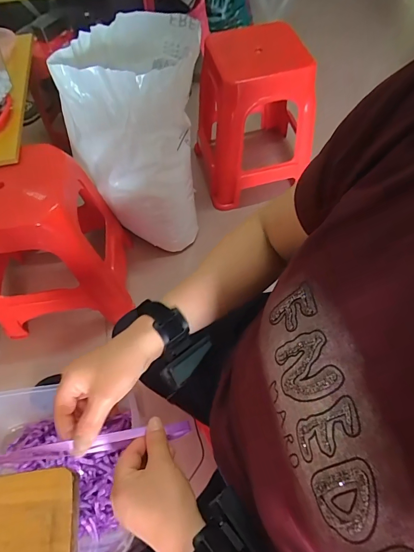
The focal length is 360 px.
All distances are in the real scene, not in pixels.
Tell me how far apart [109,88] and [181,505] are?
814 mm

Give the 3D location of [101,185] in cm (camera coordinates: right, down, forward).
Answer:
(-32.3, -27.6, 109.1)

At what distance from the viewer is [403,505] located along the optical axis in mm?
185

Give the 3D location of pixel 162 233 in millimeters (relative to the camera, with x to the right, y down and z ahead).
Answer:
(-151, -144, 1223)

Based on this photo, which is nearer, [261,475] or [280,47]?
[261,475]

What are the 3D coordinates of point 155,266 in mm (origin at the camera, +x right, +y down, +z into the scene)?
(-187, -34, 1303)

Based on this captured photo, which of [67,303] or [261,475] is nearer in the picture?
[261,475]

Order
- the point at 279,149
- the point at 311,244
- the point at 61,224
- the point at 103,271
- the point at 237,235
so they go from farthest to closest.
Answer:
the point at 279,149 > the point at 103,271 > the point at 61,224 > the point at 237,235 > the point at 311,244

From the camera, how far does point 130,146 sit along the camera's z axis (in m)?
0.975

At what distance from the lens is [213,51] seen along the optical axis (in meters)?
1.181

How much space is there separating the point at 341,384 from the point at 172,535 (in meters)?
0.215

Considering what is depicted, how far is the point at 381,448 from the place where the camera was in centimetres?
20.3

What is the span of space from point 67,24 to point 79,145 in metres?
0.882

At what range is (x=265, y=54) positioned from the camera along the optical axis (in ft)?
3.571

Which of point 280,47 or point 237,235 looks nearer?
point 237,235

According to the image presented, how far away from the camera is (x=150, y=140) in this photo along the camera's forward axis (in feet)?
3.352

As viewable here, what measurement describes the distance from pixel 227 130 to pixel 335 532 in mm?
1143

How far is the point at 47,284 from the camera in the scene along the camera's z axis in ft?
3.978

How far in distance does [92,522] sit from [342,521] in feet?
2.861

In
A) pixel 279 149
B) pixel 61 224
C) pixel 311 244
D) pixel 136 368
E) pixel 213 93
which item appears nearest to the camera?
pixel 311 244

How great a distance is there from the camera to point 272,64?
1.056 m

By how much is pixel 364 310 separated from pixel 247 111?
1.015 metres

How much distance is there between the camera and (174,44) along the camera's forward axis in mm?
991
